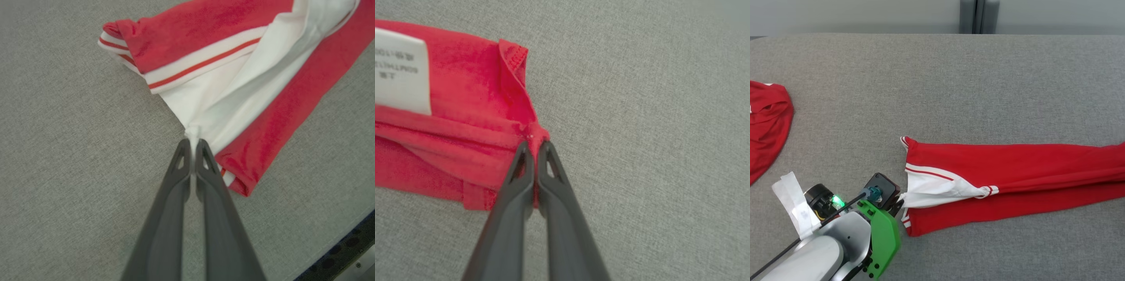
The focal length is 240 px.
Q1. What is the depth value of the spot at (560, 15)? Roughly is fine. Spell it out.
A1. twenty-one centimetres

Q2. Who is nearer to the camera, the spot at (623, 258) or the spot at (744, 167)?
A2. the spot at (623, 258)

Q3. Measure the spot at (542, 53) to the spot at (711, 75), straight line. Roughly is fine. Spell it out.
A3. eighteen centimetres

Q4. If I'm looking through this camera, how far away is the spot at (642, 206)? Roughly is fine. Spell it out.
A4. seventeen centimetres

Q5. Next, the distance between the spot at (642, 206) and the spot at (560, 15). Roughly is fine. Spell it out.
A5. seventeen centimetres

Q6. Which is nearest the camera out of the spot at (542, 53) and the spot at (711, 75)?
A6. the spot at (542, 53)

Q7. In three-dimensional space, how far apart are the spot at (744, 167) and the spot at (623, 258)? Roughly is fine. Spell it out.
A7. fourteen centimetres

